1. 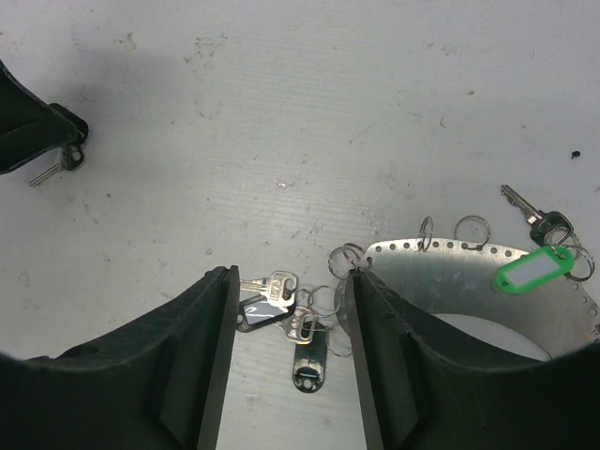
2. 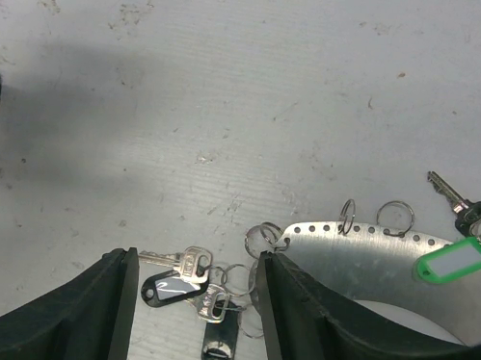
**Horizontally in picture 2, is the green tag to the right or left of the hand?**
right

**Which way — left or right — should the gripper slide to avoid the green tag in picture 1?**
left

